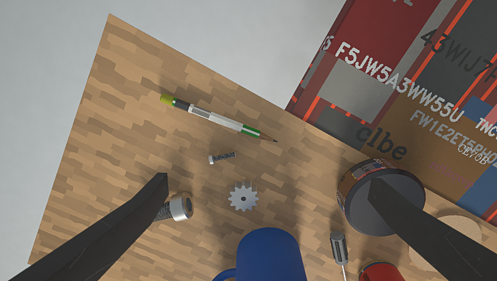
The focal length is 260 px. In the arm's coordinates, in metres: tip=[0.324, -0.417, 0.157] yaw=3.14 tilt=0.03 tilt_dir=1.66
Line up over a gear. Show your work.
Gear: pixel (243, 195)
Spot straight below the gripper: (258, 110)
Error right in the picture ~ -0.014 m
Error up in the picture ~ -0.096 m
Picture right, in the arm's axes = (cos(yaw), sin(yaw)) = (cos(3.14), sin(3.14)) = (-1.000, 0.002)
Picture up, in the arm's axes = (-sin(yaw), cos(yaw)) = (-0.002, -1.000)
Move = error right * picture right + error up * picture up = -0.014 * (-1.000, 0.002) + (-0.096) * (-0.002, -1.000) = (0.014, 0.096) m
New position = tip + move = (0.324, -0.417) + (0.014, 0.096) = (0.338, -0.321) m
Distance to move = sqrt(0.014**2 + 0.096**2) = 0.097 m
Lined up before moving (within 0.02 m)? 0.097 >= 0.02, so no
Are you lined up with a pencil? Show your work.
Pencil: pixel (214, 117)
Spot straight below the gripper: (258, 110)
Error right in the picture ~ -0.046 m
Error up in the picture ~ -0.007 m
Picture right, in the arm's axes = (cos(yaw), sin(yaw)) = (cos(3.14), sin(3.14)) = (-1.000, 0.002)
Picture up, in the arm's axes = (-sin(yaw), cos(yaw)) = (-0.002, -1.000)
Move = error right * picture right + error up * picture up = -0.046 * (-1.000, 0.002) + (-0.007) * (-0.002, -1.000) = (0.046, 0.007) m
New position = tip + move = (0.324, -0.417) + (0.046, 0.007) = (0.370, -0.410) m
Distance to move = sqrt(0.046**2 + 0.007**2) = 0.047 m
Lined up (within 0.02 m)? 0.047 >= 0.02, so no
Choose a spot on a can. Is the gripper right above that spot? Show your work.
Can: pixel (358, 189)
Spot straight below the gripper: (258, 110)
Error right in the picture ~ 0.104 m
Error up in the picture ~ -0.073 m
Picture right, in the arm's axes = (cos(yaw), sin(yaw)) = (cos(3.14), sin(3.14)) = (-1.000, 0.002)
Picture up, in the arm's axes = (-sin(yaw), cos(yaw)) = (-0.002, -1.000)
Move = error right * picture right + error up * picture up = 0.104 * (-1.000, 0.002) + (-0.073) * (-0.002, -1.000) = (-0.104, 0.073) m
New position = tip + move = (0.324, -0.417) + (-0.104, 0.073) = (0.220, -0.344) m
Distance to move = sqrt((-0.104)**2 + 0.073**2) = 0.127 m
Lined up (within 0.02 m)? 0.127 >= 0.02, so no
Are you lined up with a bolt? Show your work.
Bolt: pixel (220, 157)
Spot straight below the gripper: (258, 110)
Error right in the picture ~ -0.040 m
Error up in the picture ~ -0.052 m
Picture right, in the arm's axes = (cos(yaw), sin(yaw)) = (cos(3.14), sin(3.14)) = (-1.000, 0.002)
Picture up, in the arm's axes = (-sin(yaw), cos(yaw)) = (-0.002, -1.000)
Move = error right * picture right + error up * picture up = -0.040 * (-1.000, 0.002) + (-0.052) * (-0.002, -1.000) = (0.040, 0.052) m
New position = tip + move = (0.324, -0.417) + (0.040, 0.052) = (0.364, -0.365) m
Distance to move = sqrt(0.040**2 + 0.052**2) = 0.066 m
Lined up (within 0.02 m)? 0.066 >= 0.02, so no
